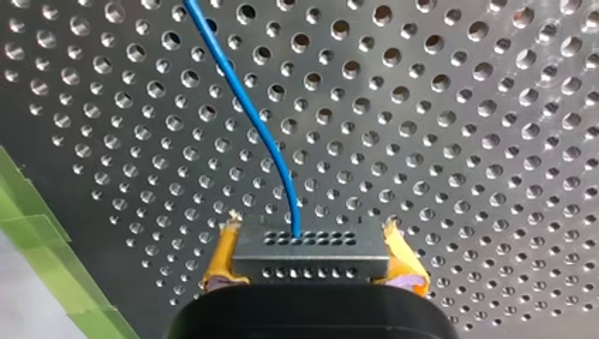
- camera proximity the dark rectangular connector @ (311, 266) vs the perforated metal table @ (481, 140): dark rectangular connector
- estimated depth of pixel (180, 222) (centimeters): 27.4
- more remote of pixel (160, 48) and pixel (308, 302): pixel (160, 48)
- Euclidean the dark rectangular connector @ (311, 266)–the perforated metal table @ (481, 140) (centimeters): 15.8
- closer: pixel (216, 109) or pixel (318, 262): pixel (318, 262)
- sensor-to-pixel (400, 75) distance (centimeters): 21.3
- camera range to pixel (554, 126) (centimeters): 22.3
